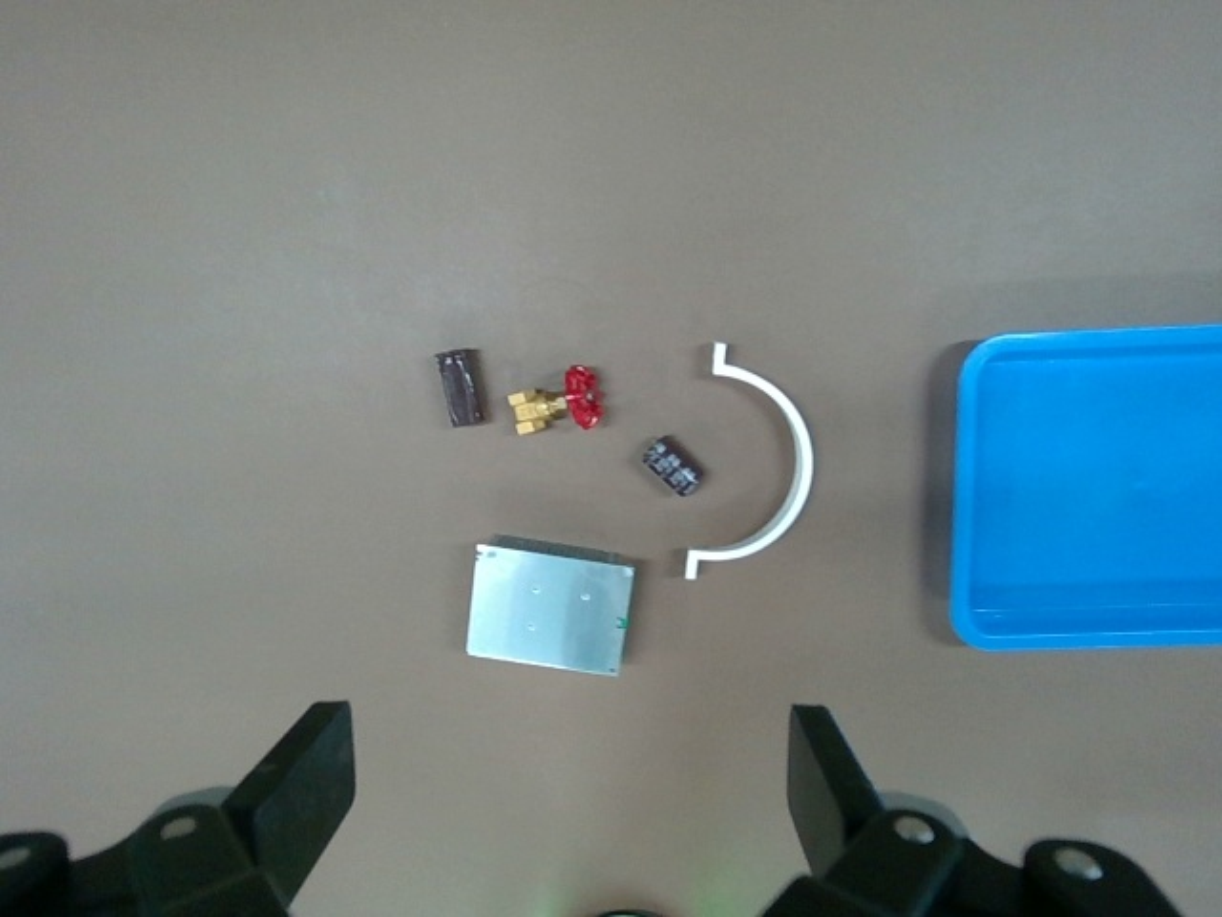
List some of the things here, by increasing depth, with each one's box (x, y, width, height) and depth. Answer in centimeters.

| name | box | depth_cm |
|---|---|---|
| white curved handle | [685, 342, 128, 239] | 61.0 |
| silver metal box | [468, 537, 166, 139] | 61.7 |
| blue plastic tray | [951, 327, 271, 323] | 62.2 |

